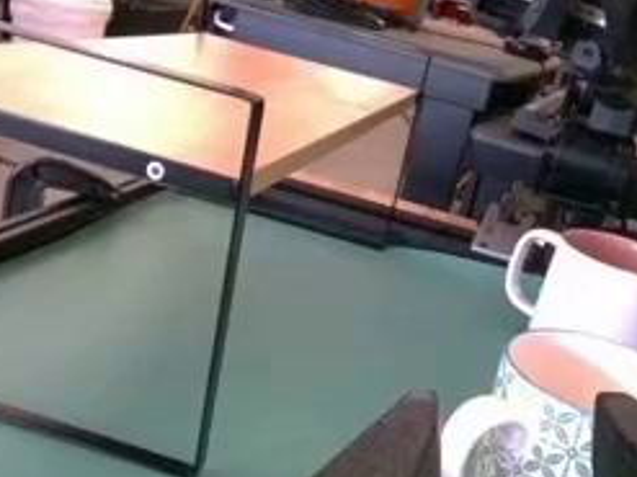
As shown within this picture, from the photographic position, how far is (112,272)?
597mm

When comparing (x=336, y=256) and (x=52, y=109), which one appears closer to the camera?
(x=52, y=109)

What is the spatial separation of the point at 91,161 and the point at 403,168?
2.868 feet

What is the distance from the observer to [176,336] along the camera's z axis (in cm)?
52.4

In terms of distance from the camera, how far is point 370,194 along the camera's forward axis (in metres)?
0.844

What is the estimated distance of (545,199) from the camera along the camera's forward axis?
751mm

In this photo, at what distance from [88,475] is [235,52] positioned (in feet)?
1.248

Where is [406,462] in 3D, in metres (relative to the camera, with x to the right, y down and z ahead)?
(0.009, 0.022, 0.081)

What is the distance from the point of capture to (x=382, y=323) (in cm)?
60.0

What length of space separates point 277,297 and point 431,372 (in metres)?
0.132

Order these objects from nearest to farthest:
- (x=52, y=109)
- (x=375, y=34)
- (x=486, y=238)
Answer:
(x=52, y=109) < (x=486, y=238) < (x=375, y=34)

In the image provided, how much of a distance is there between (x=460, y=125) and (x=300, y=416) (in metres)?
0.780

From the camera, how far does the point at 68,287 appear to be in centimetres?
56.2

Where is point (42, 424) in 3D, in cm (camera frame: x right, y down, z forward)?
(-12.8, 8.8, 41.2)

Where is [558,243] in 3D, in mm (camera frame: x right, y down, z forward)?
(173, 4, 586)

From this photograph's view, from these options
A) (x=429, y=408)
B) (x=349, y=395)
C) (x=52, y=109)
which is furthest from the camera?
(x=349, y=395)

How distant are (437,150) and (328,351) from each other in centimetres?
69.5

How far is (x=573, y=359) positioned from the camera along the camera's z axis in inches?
13.37

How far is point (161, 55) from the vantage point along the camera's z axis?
22.90 inches

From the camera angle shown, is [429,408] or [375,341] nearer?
[429,408]

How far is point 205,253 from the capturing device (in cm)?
66.0

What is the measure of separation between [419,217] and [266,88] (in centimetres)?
29.2
